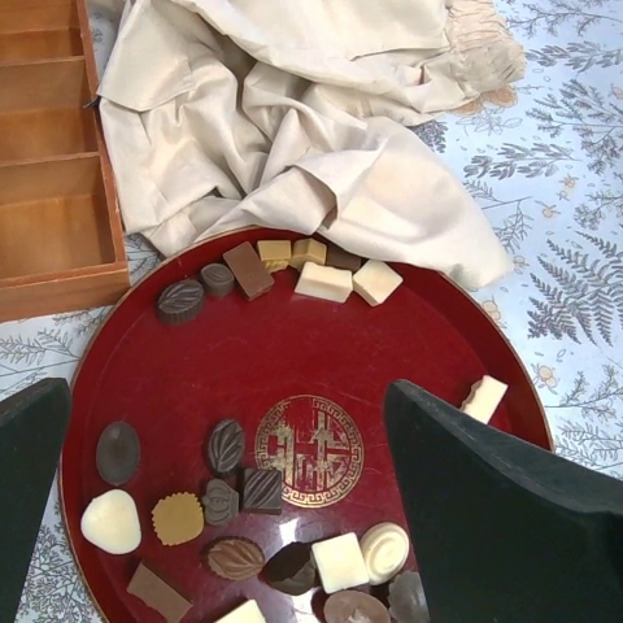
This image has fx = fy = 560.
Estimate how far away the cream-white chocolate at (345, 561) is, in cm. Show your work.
Real size: about 2.6 cm
Edge pixels: (318, 570), (361, 557)
Size in the image = sqrt((361 - 318)^2 + (570 - 557)^2) = 45 px
Distance = focal length * real size / size in the image = 560 * 2.6 / 45 = 32.4 cm
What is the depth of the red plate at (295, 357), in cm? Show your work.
Real size: about 29.4 cm
Edge pixels: (78, 562), (452, 284)
Size in the image = sqrt((452 - 78)^2 + (562 - 284)^2) = 466 px
Distance = focal length * real size / size in the image = 560 * 29.4 / 466 = 35.3 cm
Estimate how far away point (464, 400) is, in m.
0.374
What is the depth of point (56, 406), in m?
0.140
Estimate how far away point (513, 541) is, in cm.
8.2
